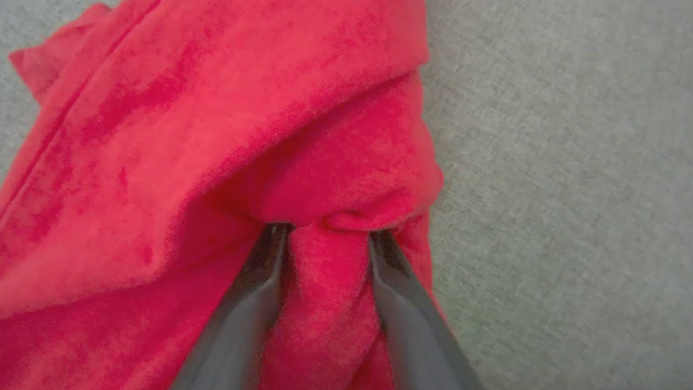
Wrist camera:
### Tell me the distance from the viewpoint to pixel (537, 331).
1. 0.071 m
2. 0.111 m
2

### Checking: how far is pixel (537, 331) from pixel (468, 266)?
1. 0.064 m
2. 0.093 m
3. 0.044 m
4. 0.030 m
4

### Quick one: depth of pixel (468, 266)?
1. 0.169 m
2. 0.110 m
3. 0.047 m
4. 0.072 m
2

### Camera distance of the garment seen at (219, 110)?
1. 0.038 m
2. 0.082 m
2

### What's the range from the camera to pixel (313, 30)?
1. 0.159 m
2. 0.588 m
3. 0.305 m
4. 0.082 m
4

